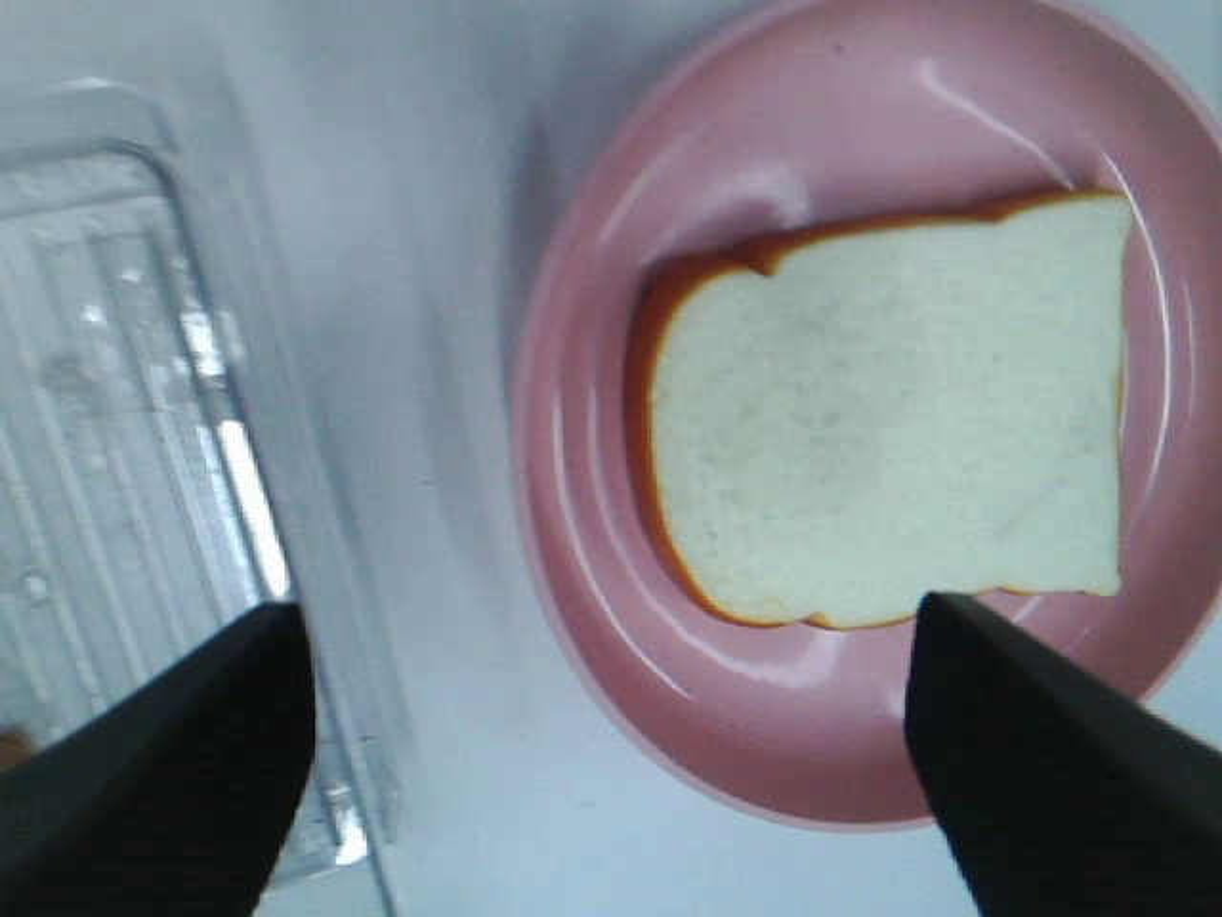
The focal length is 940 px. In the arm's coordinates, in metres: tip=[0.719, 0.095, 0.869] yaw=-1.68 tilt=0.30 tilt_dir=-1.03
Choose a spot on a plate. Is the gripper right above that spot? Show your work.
Plate: pixel (833, 109)
Spot straight below the gripper: (482, 451)
Offset right in the image ≈ 0.085 m
Offset up in the image ≈ 0.086 m
Image right, in the arm's axes = (cos(yaw), sin(yaw)) = (cos(-1.68), sin(-1.68)) = (-0.109, -0.994)
Image up, in the arm's axes = (-sin(yaw), cos(yaw)) = (0.994, -0.109)
Move = offset right × image right + offset up × image up = 0.085 × (-0.109, -0.994) + 0.086 × (0.994, -0.109) = (0.076, -0.094) m
Goal = tip + move = (0.719, 0.095) + (0.076, -0.094) = (0.795, 0.001) m
Length of the move = √(0.076² + (-0.094)²) = 0.121 m
Lined up (within 0.02 m)? 0.121 ≥ 0.02, so no
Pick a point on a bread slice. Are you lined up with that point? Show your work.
Bread slice: pixel (875, 405)
Spot straight below the gripper: (482, 451)
Offset right in the image ≈ 0.093 m
Offset up in the image ≈ 0.014 m
Image right, in the arm's axes = (cos(yaw), sin(yaw)) = (cos(-1.68), sin(-1.68)) = (-0.109, -0.994)
Image up, in the arm's axes = (-sin(yaw), cos(yaw)) = (0.994, -0.109)
Move = offset right × image right + offset up × image up = 0.093 × (-0.109, -0.994) + 0.014 × (0.994, -0.109) = (0.004, -0.094) m
Goal = tip + move = (0.719, 0.095) + (0.004, -0.094) = (0.723, 0.001) m
Length of the move = √(0.004² + (-0.094)²) = 0.094 m
Lined up (within 0.02 m)? 0.094 ≥ 0.02, so no
